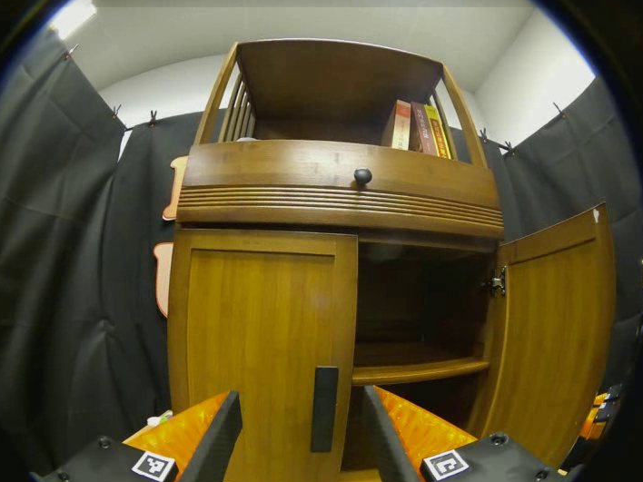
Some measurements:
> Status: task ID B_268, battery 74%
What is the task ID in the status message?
The task ID is B_268.
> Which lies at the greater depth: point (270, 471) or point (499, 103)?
Point (499, 103).
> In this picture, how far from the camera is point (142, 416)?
85.6 cm.
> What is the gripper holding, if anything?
The gripper doesn't appear to be holding anything.
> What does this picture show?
A wooden cabinet with one door open and a few books on its top shelf stands in front of dark curtains, with a gripper's two jaws at the bottom of the view.
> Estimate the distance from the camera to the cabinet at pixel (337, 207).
39.3 cm.
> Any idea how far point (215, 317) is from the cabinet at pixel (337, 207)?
23.8 cm.
